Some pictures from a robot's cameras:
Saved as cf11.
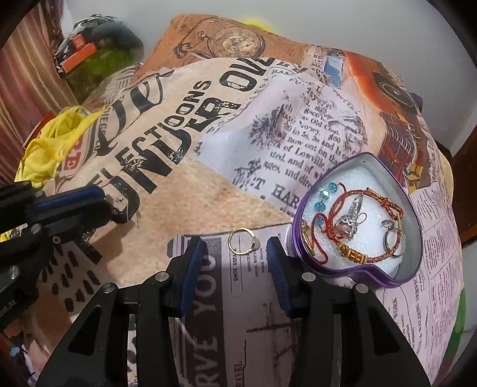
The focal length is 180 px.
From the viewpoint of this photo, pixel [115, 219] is 10.4 cm away.
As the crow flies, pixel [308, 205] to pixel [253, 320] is 8.0 cm.
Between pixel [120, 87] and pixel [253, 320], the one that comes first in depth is pixel [253, 320].
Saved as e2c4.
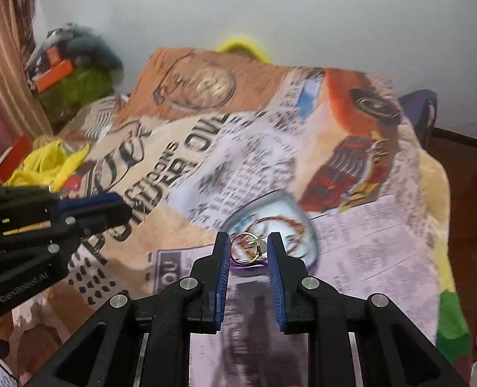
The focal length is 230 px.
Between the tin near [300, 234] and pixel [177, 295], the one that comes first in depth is pixel [177, 295].
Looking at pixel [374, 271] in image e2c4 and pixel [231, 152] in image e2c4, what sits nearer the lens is pixel [374, 271] in image e2c4.
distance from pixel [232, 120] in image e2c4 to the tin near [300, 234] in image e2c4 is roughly 21.2 cm
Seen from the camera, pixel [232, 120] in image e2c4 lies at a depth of 34.6 cm.
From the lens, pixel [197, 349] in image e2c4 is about 16.7 cm away.
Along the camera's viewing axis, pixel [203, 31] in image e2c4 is 110.0 cm out.
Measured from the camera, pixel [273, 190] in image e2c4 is 27.9 cm away.
